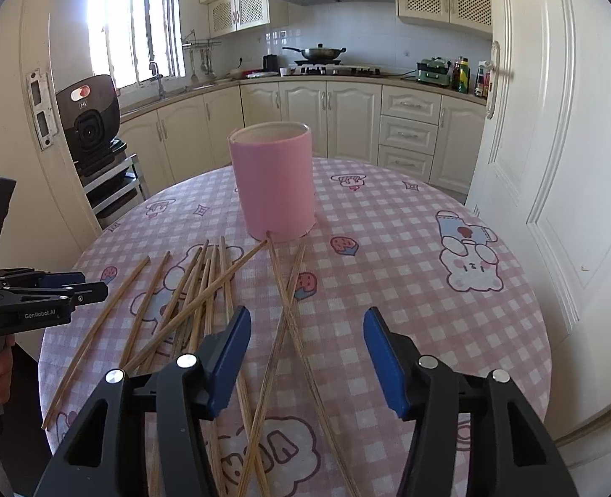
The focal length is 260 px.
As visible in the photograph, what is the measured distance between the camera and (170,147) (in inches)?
59.11

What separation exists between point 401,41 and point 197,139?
5.928 ft

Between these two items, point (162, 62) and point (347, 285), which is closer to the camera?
point (347, 285)

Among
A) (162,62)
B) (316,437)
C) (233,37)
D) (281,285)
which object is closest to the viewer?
(316,437)

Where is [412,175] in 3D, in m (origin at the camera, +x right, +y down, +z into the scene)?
(0.773, -0.523, 1.712)

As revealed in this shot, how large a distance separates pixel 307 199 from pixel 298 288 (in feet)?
0.299

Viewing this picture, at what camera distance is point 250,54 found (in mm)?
2114

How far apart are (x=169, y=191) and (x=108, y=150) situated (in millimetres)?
587

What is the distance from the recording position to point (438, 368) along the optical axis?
69 mm

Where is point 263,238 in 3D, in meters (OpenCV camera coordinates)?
(-0.044, -0.011, 0.270)

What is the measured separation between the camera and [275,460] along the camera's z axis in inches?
4.54

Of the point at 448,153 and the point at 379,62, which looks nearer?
the point at 448,153

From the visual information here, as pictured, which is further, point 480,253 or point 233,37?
point 233,37

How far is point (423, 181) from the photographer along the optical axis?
169.3 centimetres

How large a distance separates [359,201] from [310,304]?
170mm

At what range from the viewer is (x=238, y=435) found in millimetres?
128

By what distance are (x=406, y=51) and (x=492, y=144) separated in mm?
1655

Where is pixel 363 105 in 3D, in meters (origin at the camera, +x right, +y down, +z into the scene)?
(0.398, -0.976, 1.561)

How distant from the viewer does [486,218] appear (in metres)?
0.573

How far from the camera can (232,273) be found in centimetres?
23.2

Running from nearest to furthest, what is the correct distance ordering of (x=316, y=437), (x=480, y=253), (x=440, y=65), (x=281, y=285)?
(x=316, y=437) → (x=281, y=285) → (x=480, y=253) → (x=440, y=65)

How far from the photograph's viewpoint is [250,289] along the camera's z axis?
223 millimetres

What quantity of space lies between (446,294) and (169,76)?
2.576 metres
